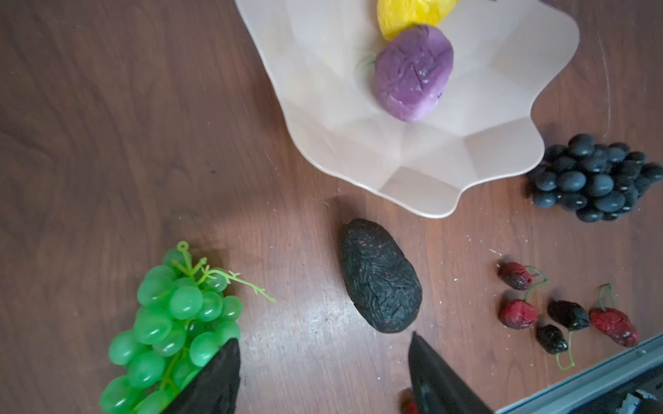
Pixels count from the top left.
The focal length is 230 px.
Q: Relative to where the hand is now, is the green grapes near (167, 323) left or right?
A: left
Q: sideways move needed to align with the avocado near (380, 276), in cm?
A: 4.1 cm right
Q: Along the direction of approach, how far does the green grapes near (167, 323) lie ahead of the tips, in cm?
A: 3.5 cm
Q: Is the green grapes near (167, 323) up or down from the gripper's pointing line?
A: down
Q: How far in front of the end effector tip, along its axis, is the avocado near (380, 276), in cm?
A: 7.1 cm
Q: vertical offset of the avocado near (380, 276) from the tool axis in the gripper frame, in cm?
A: 2.7 cm down
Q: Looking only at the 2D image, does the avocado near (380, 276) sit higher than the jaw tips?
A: yes
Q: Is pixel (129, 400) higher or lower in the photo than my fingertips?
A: lower
